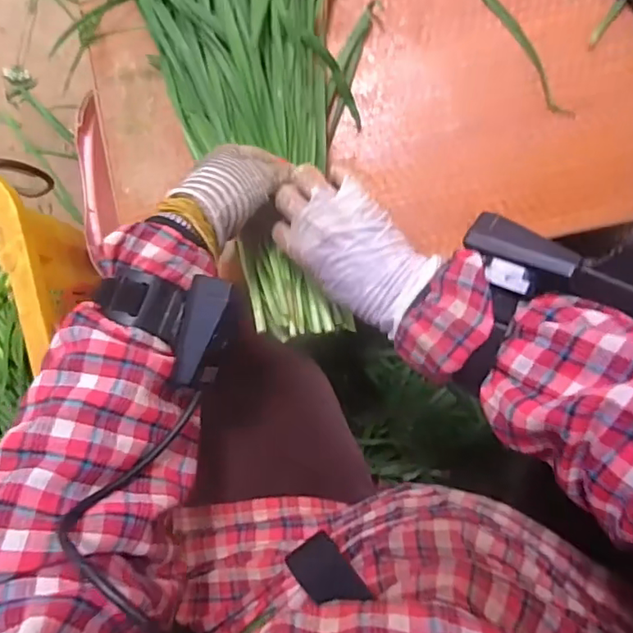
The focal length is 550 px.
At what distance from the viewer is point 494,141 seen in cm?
51.9

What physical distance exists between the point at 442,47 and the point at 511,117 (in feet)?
0.307

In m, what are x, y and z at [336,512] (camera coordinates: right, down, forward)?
(0.013, 0.145, 0.434)

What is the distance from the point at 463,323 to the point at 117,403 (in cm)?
20.8

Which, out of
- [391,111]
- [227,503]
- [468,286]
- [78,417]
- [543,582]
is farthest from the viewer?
[391,111]

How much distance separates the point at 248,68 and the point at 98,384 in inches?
11.83

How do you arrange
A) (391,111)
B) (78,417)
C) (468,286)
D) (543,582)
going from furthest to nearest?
(391,111)
(543,582)
(468,286)
(78,417)

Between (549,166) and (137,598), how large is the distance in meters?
0.470

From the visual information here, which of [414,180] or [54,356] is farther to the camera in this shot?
[414,180]

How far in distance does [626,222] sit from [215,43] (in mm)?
394

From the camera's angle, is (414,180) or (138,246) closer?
(138,246)

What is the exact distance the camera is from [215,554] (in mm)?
425

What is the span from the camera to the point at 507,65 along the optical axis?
0.512m

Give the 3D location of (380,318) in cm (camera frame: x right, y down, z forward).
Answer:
(4.3, 0.0, 39.4)

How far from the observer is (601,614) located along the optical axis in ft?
1.246

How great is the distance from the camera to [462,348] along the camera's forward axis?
34.0 centimetres

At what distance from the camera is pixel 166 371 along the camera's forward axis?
0.339 m

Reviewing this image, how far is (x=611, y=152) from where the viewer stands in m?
0.505

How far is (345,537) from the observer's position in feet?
1.372

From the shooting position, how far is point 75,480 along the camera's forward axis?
0.950ft

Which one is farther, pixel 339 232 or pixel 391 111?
pixel 391 111

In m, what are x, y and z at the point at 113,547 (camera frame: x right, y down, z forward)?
(-0.107, 0.119, 0.292)

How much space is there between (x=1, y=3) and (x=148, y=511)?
97.7 centimetres
